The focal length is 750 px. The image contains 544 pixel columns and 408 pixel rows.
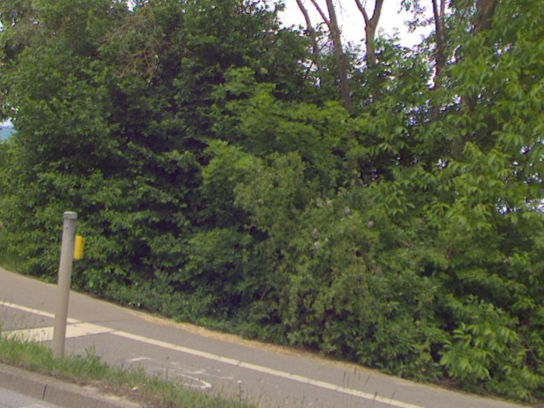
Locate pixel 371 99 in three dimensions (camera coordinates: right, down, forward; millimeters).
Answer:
(1711, -1770, 13403)

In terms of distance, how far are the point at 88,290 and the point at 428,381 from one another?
18.8 ft

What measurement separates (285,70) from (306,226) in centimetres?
608

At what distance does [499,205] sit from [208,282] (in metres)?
4.43

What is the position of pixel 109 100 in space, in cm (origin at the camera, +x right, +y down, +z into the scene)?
(-292, -178, 1314)

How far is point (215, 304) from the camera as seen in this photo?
11.7 meters

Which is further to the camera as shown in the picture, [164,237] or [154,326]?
[164,237]

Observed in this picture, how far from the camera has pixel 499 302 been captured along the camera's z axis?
10.1 m

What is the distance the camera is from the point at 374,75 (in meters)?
13.6

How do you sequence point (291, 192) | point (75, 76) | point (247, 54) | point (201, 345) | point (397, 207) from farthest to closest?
point (75, 76) → point (247, 54) → point (397, 207) → point (291, 192) → point (201, 345)

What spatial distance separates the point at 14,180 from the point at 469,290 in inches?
333

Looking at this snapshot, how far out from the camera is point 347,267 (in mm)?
9781

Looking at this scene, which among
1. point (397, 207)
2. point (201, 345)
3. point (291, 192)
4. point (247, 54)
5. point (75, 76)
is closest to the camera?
point (201, 345)

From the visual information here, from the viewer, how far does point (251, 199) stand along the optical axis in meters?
9.40

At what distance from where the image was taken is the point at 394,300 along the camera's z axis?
9888 mm

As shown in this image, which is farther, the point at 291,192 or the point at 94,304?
the point at 94,304

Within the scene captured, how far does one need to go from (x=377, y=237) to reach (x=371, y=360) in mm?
1528

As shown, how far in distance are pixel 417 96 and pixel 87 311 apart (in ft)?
18.5

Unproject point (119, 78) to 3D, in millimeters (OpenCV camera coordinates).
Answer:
(-2504, -1968, 12034)

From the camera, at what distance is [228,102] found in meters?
12.9

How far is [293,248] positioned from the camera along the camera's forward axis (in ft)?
33.1

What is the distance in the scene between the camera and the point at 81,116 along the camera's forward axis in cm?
1224

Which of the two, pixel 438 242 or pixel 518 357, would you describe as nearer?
pixel 518 357
